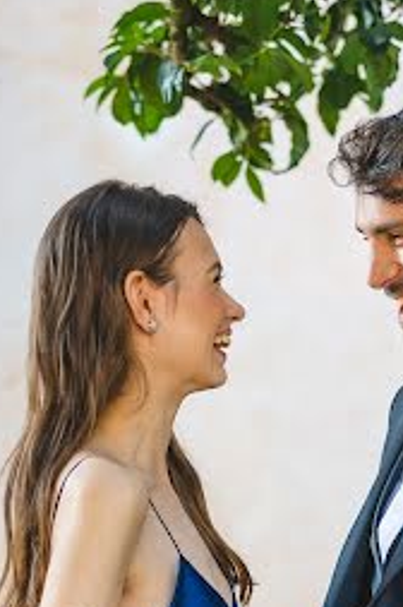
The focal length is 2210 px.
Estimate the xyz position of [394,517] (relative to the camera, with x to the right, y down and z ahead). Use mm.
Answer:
(229, 253, 2604)

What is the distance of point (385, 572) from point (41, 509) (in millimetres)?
443

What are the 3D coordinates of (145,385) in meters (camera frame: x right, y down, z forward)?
(-0.07, 0.10, 2.76)

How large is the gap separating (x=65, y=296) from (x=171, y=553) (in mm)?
348

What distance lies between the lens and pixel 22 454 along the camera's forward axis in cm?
273

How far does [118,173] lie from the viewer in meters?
6.72

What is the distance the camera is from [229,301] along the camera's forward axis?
110 inches

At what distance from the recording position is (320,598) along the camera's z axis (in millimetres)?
6671

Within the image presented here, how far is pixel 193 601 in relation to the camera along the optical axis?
2626 mm

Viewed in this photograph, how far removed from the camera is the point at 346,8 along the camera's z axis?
3.45 meters

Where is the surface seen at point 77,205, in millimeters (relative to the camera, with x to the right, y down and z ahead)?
(-155, -123, 2803)

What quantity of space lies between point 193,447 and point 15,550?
13.1 feet

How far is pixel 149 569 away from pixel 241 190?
422 centimetres

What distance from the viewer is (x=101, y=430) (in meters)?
2.73

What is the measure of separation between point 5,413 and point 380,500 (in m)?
4.05

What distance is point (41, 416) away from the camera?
2.73m

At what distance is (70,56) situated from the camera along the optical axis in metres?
6.75

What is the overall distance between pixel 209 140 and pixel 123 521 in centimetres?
418
